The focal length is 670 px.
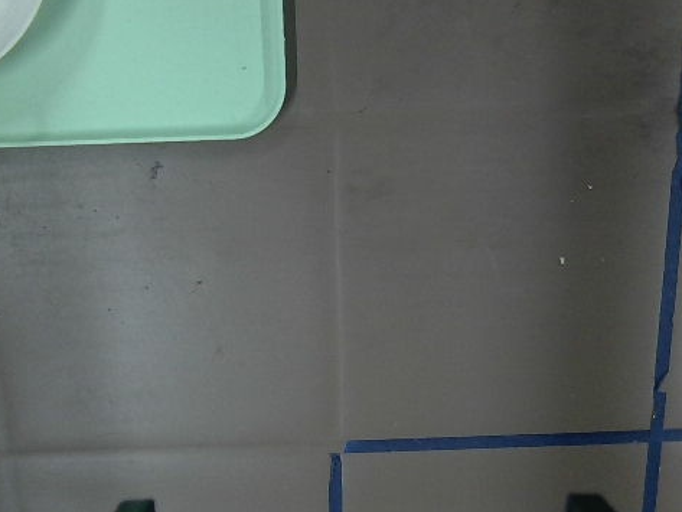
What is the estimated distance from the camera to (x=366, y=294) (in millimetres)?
474

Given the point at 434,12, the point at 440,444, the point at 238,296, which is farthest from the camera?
the point at 440,444

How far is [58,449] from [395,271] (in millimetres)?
282

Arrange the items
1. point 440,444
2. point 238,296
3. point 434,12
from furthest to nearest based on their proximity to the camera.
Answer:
1. point 440,444
2. point 238,296
3. point 434,12

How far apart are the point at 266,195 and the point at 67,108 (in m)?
0.143

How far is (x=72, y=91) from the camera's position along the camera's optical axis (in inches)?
17.14

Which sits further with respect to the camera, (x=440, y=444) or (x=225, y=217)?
(x=440, y=444)

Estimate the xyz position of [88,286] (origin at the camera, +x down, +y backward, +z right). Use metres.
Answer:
(0.021, -0.463, -0.177)

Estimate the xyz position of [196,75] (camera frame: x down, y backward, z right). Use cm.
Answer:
(-11.8, -43.8, -9.4)

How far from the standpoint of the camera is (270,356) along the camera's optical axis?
18.89 inches

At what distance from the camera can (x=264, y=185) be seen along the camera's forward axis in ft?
1.495

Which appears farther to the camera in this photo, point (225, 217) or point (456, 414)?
point (456, 414)

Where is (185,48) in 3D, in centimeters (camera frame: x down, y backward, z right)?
(-13.5, -43.4, -10.1)

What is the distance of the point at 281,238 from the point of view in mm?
463

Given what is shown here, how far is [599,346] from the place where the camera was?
491 millimetres

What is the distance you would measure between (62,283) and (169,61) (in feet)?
0.559

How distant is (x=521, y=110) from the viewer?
45.5 cm

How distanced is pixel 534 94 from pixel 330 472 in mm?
305

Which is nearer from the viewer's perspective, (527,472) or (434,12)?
(434,12)

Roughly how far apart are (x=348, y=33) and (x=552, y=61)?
0.135 meters

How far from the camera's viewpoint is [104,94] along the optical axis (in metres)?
0.437

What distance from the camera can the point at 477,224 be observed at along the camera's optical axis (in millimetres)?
469

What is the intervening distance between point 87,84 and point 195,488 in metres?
0.300
